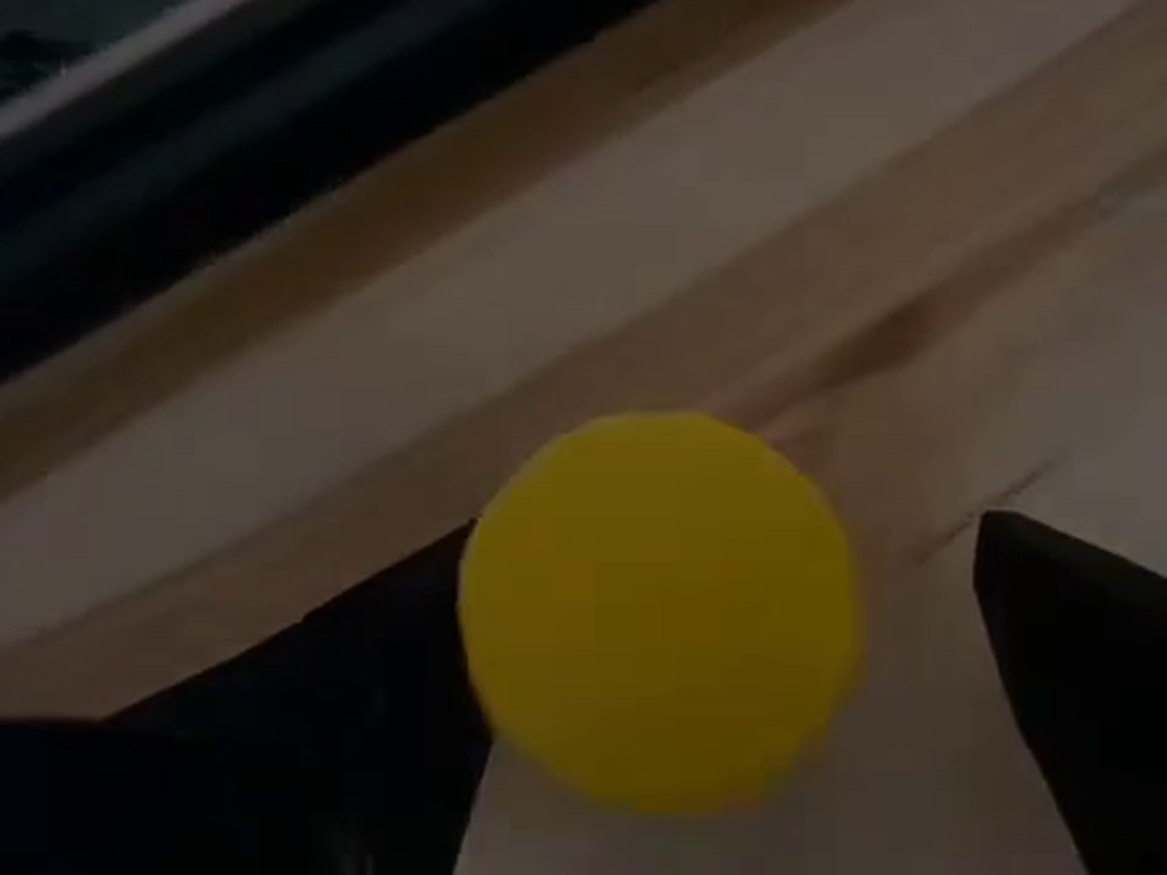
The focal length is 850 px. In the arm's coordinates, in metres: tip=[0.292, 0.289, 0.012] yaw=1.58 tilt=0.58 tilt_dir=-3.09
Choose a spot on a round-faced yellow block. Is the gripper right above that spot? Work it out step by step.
Round-faced yellow block: at (658, 603)
Going straight down, the gripper lands at: (763, 558)
Gap right in the picture ≈ -0.010 m
Gap up in the picture ≈ -0.006 m
Picture right, in the arm's axes = (cos(yaw), sin(yaw)) = (cos(1.58), sin(1.58)) = (-0.009, 1.000)
Picture up, in the arm's axes = (-sin(yaw), cos(yaw)) = (-1.000, -0.009)
Move = gap right * picture right + gap up * picture up = -0.010 * (-0.009, 1.000) + (-0.006) * (-1.000, -0.009) = (0.006, -0.010) m
Target = tip + move = (0.292, 0.289) + (0.006, -0.010) = (0.298, 0.279) m
Distance to move = sqrt(0.006^2 + (-0.010)^2) = 0.012 m
Lined up (within 0.02 m)? 0.012 < 0.02, so yes
